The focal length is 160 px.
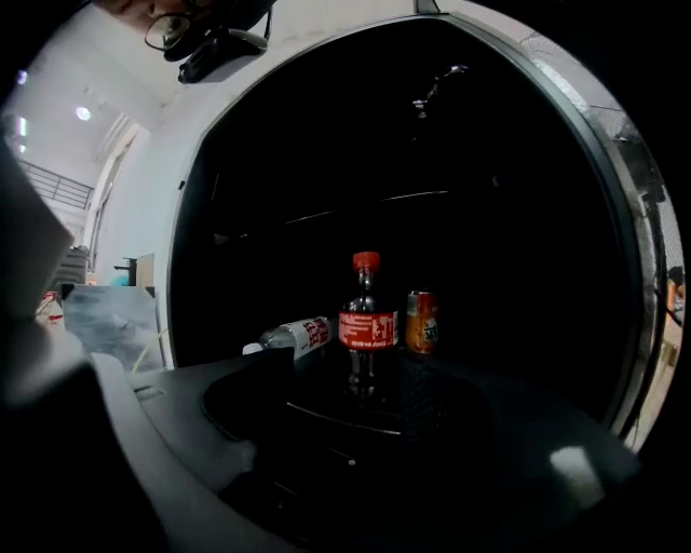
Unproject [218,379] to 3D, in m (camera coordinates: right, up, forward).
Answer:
(-0.045, -0.040, 0.045)

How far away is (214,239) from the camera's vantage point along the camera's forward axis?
0.20 meters

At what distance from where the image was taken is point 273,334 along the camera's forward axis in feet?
0.75

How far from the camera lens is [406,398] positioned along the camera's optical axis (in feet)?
0.23

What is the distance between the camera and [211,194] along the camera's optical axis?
0.593ft

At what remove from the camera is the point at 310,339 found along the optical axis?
0.878 ft

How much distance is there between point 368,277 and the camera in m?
0.16

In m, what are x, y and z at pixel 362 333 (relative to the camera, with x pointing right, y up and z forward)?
(0.019, -0.056, 0.138)

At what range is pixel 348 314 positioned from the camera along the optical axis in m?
0.15

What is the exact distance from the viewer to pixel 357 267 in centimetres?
16.4

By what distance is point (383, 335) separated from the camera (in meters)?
0.14
